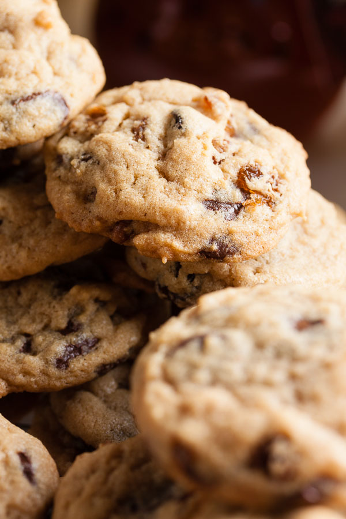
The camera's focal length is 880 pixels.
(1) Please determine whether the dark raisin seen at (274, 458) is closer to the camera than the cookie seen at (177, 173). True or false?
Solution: true
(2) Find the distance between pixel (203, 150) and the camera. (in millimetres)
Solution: 218 millimetres
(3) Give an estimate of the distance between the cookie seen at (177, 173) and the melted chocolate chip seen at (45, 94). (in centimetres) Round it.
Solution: 4 centimetres
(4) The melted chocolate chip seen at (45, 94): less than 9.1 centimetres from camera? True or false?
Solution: false
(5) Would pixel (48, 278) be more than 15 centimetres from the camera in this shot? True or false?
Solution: true
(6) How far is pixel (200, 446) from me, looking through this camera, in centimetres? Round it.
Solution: 16 centimetres
